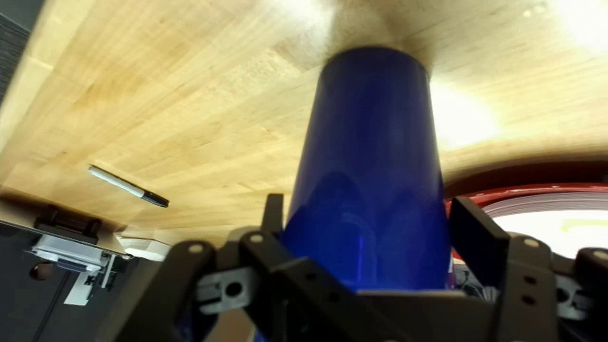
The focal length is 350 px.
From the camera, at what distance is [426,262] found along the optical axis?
0.415ft

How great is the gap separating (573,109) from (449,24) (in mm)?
96

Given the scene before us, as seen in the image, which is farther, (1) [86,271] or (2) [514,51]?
(1) [86,271]

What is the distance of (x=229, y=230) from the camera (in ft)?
2.306

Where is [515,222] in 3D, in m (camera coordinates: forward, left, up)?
(0.279, -0.168, -0.041)

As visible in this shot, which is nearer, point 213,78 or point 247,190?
point 213,78

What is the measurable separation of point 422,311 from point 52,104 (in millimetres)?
362

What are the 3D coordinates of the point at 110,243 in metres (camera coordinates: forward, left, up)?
(0.947, 0.526, -0.197)

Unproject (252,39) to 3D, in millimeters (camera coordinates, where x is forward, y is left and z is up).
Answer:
(196, 29, 74)

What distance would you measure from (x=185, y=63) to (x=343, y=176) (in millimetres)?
146

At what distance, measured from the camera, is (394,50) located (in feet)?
0.594

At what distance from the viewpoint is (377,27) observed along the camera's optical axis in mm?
172

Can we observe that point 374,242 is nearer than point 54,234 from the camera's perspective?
Yes

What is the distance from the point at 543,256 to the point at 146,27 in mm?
222

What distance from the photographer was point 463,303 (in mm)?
92

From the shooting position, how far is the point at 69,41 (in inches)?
9.03

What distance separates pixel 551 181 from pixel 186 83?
28.3 centimetres

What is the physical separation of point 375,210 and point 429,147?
0.048m

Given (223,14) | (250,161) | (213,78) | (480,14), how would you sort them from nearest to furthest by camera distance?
(480,14) < (223,14) < (213,78) < (250,161)

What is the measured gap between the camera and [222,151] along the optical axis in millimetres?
346

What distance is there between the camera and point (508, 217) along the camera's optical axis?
0.900ft

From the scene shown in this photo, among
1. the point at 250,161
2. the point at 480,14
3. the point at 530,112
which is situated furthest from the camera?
the point at 250,161

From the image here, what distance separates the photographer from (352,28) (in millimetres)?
175
